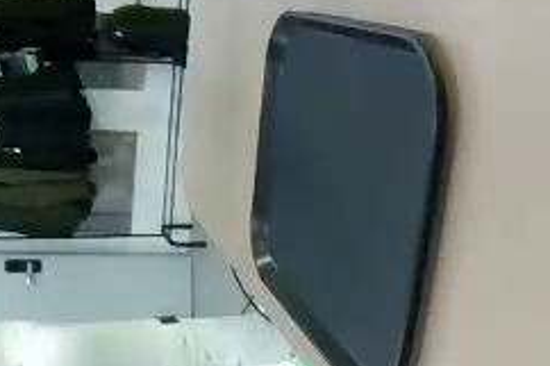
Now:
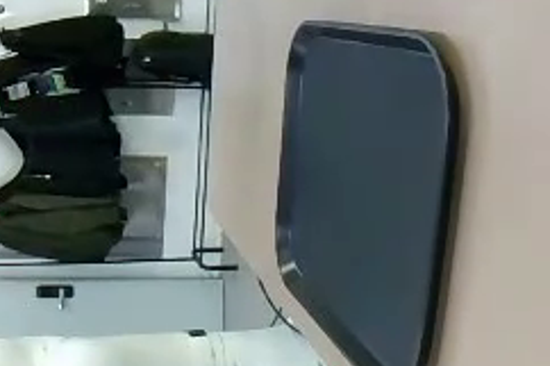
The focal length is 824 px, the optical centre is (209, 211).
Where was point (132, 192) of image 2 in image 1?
[102, 166]
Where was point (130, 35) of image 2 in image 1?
[102, 8]
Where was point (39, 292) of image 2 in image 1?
[7, 266]
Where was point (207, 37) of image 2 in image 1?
[182, 14]
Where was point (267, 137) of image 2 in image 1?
[244, 125]
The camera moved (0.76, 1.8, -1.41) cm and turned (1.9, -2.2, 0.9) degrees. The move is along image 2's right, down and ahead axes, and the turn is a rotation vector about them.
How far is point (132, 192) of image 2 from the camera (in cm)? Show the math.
Match in image 1: (102, 166)
Lens distortion: small
Without the rotation = (102, 166) rotated by (-1.9, 2.2, -0.9) degrees = (134, 195)
Disparity in y = 195 - 192 = 3 px, too small to triangulate
Depth ~ 461.4 cm
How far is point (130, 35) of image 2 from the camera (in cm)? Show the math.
Match in image 1: (102, 8)
Lens distortion: small
Without the rotation = (102, 8) rotated by (-1.9, 2.2, -0.9) degrees = (132, 39)
Disparity in y = 39 - 35 = 4 px, too small to triangulate
Depth ~ 433.1 cm
